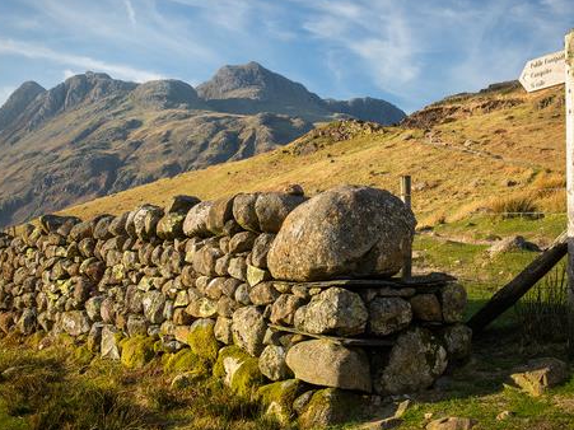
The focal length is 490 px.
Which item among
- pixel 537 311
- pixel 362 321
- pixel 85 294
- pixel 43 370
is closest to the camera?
pixel 362 321

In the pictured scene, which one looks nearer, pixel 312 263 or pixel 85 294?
pixel 312 263

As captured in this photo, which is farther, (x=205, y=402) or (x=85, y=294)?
(x=85, y=294)

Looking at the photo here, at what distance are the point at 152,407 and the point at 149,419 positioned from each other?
0.26 m

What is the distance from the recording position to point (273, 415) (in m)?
4.42

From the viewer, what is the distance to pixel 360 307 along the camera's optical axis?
4.43 m

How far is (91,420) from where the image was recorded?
15.1 ft

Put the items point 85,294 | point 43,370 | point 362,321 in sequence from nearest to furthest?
point 362,321
point 43,370
point 85,294

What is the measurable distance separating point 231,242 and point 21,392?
9.95ft

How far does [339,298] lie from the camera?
445 cm

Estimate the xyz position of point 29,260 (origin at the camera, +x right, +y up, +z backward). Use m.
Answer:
(-5.23, -0.92, -10.36)

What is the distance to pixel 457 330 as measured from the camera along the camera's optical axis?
4.72 meters

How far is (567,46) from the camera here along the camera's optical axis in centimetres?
467

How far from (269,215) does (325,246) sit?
110cm

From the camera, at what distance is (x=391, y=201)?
483 centimetres

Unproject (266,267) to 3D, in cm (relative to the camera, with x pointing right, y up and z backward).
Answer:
(-22, -58, -543)

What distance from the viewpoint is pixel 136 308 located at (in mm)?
7464

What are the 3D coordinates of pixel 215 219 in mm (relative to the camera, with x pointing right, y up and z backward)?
(-876, -54, -6144)

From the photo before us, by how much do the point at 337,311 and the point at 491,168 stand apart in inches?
843

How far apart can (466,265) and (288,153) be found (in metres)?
42.6

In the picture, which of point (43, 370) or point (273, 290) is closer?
point (273, 290)

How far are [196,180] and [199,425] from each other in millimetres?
48148

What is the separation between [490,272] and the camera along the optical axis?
848cm
